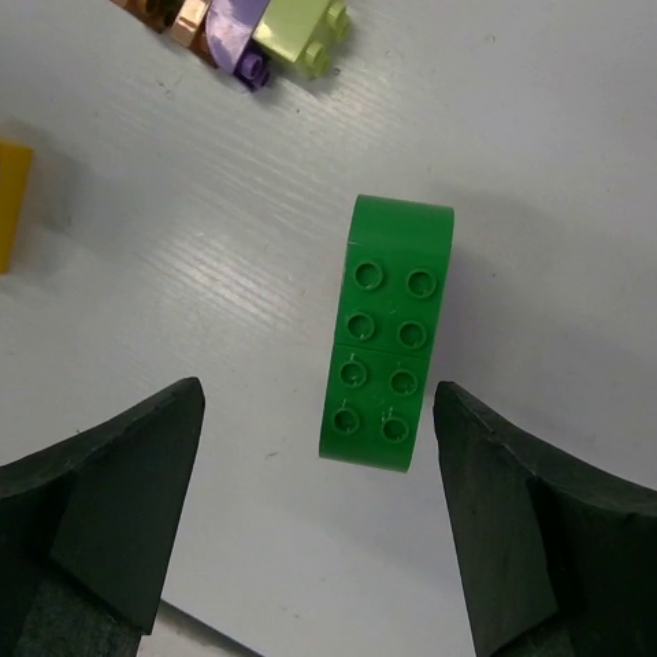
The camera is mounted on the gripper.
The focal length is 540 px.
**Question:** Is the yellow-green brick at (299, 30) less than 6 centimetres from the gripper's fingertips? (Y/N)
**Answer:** N

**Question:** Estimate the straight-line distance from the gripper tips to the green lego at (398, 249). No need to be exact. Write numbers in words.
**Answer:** five centimetres

